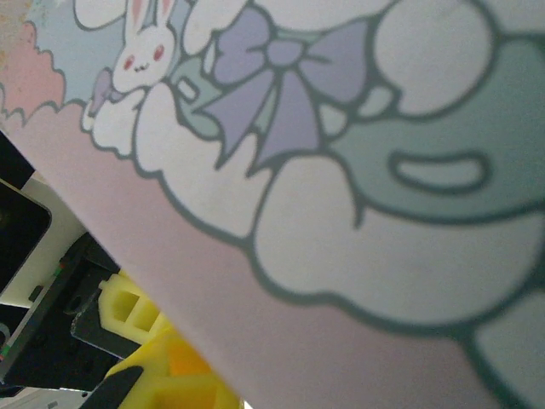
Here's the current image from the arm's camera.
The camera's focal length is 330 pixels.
I want to know how far pixel x=59, y=243 is from the camera. (in millimeters)
139 millimetres

camera to pixel x=95, y=310 distance pls
(in millimeters)
123 millimetres

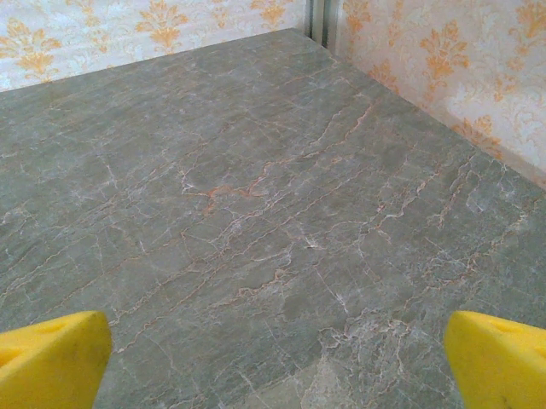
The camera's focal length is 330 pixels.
I want to know how far pixel x=234, y=245 is from the camera. (in millimeters)
207 millimetres

camera to pixel x=97, y=204 distance pls
(in millimeters)
235 millimetres

